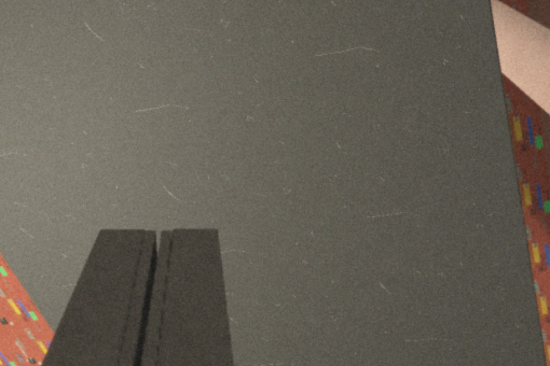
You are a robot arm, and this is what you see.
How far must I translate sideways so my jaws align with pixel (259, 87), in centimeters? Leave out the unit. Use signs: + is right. 4.5
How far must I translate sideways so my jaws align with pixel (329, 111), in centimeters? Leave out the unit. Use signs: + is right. 10.5
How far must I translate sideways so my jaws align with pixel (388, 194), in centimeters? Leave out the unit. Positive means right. 16.5
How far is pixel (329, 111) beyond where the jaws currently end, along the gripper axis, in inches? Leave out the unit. 12.6
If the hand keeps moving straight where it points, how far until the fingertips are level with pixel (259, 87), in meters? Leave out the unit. 0.327
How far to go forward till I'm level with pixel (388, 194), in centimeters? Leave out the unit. 30.9
